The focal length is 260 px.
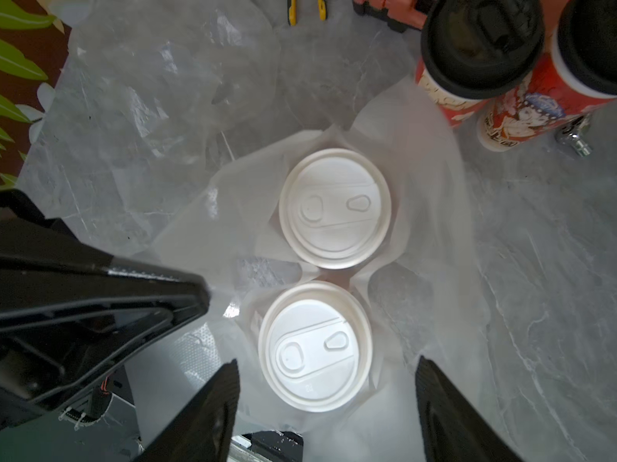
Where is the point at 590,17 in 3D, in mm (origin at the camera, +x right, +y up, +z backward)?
(202, 143, -174)

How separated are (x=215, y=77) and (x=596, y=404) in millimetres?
670

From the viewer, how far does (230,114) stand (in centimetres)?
40.2

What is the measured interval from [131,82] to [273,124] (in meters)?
0.243

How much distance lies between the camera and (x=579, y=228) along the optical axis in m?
0.325

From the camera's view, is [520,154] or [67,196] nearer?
[520,154]

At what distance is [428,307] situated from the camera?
0.349 meters

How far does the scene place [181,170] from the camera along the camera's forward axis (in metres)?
0.412

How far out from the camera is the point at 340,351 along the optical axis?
18.7 cm

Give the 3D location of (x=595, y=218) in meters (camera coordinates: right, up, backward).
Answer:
(0.379, 0.015, -0.322)

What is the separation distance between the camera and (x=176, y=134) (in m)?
0.416

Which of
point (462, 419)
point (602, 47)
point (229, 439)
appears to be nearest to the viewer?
point (462, 419)

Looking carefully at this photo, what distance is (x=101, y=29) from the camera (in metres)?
0.435

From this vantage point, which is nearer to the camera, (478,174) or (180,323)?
(180,323)

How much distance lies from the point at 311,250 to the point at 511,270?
12.04 inches

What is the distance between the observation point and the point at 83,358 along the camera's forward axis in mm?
118

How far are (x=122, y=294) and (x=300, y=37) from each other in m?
0.421
